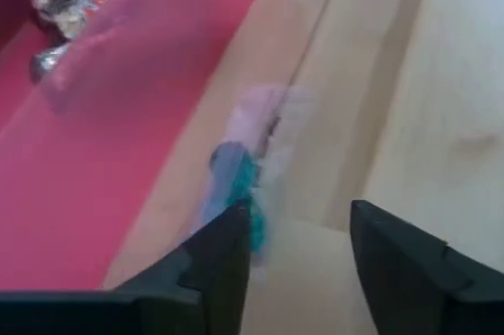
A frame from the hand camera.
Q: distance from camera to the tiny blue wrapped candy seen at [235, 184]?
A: 0.139 metres
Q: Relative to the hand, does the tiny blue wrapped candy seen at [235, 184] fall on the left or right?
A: left
